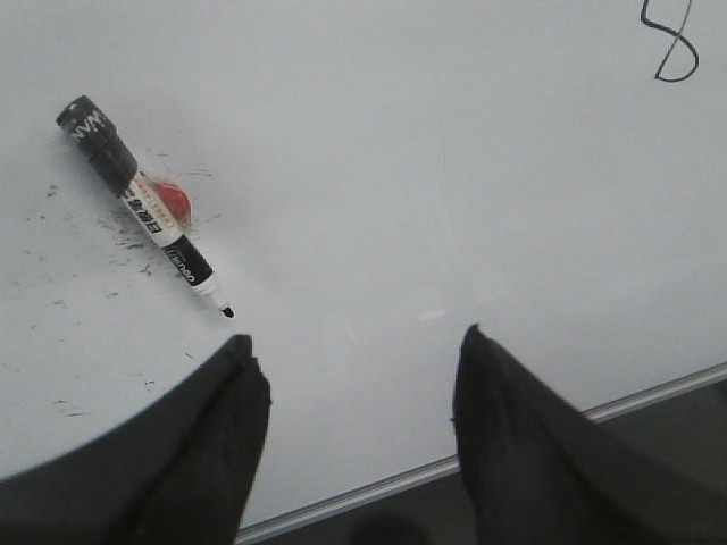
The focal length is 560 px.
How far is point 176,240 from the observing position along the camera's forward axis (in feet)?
0.970

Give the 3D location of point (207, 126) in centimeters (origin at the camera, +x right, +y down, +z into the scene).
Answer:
(-8.5, -6.5, 30.3)

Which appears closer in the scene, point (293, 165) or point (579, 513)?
point (579, 513)

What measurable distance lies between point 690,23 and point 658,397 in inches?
11.74

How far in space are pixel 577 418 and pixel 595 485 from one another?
18 mm

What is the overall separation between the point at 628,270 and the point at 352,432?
0.237 m

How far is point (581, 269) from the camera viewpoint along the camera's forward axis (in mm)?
405

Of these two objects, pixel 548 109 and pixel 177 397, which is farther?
pixel 548 109

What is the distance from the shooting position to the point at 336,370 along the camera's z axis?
0.387m

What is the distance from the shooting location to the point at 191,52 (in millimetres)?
286

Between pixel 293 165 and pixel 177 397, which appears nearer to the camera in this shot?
pixel 177 397

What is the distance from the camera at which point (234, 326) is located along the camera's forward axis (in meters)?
0.354

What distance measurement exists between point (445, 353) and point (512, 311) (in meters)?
0.057

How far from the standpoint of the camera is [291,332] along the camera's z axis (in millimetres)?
366

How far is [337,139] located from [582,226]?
0.612 feet

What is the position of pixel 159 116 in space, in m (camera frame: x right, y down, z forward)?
(-0.108, -0.069, 0.295)

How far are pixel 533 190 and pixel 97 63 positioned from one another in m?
0.267

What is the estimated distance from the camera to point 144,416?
0.083 m

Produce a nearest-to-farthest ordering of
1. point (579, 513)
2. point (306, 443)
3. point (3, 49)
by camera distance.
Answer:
point (579, 513)
point (3, 49)
point (306, 443)

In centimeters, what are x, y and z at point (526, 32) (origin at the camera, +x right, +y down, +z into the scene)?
(9.5, -12.6, 32.9)

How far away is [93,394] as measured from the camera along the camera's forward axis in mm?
348

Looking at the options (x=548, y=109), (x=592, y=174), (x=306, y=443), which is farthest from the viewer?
(x=306, y=443)

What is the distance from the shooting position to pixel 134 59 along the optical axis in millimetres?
281
